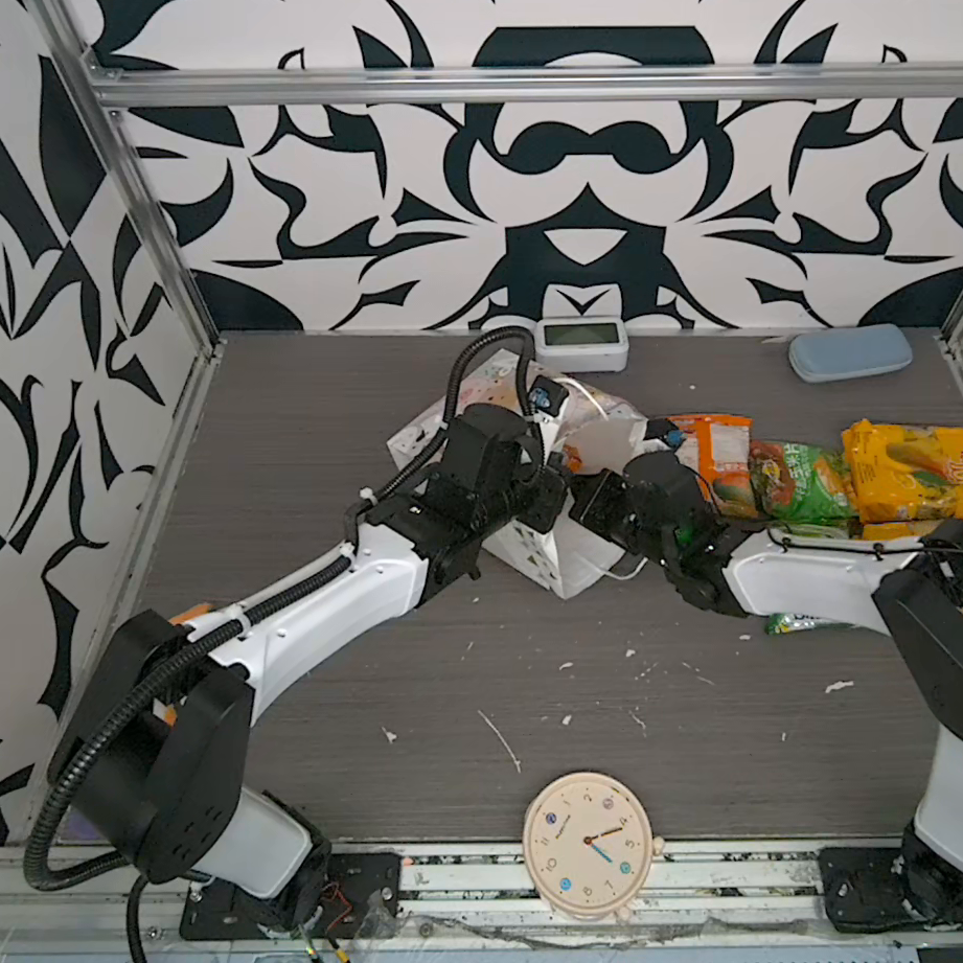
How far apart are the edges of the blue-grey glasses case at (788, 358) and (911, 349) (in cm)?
18.6
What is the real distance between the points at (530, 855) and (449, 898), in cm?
9.6
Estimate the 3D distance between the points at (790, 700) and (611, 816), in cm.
24.2
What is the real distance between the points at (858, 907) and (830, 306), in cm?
82.9
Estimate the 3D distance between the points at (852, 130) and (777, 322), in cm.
33.0
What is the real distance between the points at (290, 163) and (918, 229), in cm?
88.6
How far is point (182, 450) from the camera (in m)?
1.15
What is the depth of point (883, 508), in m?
0.99
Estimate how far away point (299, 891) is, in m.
0.65
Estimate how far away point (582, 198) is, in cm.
110.7
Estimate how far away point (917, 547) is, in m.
0.55
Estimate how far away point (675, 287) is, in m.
1.23
